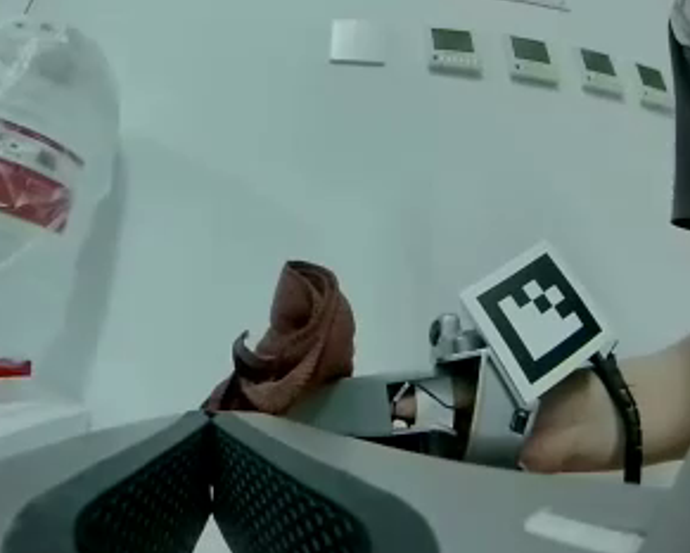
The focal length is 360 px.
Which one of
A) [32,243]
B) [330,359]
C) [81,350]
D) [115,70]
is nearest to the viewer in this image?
[330,359]

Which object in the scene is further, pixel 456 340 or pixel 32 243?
pixel 32 243

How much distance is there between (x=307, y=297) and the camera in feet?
0.70

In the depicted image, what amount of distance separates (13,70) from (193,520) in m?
0.43

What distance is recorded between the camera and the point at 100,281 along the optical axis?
0.43 meters

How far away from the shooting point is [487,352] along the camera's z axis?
193 millimetres

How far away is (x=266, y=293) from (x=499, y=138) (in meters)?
0.39

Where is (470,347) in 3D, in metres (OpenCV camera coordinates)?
(0.072, 0.040, 0.212)

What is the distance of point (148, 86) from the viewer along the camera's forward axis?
19.20 inches

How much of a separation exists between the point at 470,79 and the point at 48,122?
1.909 ft

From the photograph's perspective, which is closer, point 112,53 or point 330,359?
point 330,359

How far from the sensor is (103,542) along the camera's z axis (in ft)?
0.17

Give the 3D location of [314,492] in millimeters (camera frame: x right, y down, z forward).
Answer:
(-4, 45, 71)

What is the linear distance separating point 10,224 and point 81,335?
22.6 centimetres

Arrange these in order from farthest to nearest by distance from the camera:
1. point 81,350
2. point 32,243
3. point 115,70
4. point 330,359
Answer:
1. point 115,70
2. point 81,350
3. point 32,243
4. point 330,359

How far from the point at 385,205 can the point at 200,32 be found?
0.45 metres

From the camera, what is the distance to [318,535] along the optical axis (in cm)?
7.0

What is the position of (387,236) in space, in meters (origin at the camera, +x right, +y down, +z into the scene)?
(0.055, -0.051, 0.473)

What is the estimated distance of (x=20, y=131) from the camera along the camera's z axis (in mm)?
240

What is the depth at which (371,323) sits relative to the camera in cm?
45.4

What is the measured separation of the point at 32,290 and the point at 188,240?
0.712 feet

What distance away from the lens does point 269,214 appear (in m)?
0.47

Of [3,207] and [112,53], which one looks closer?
[3,207]
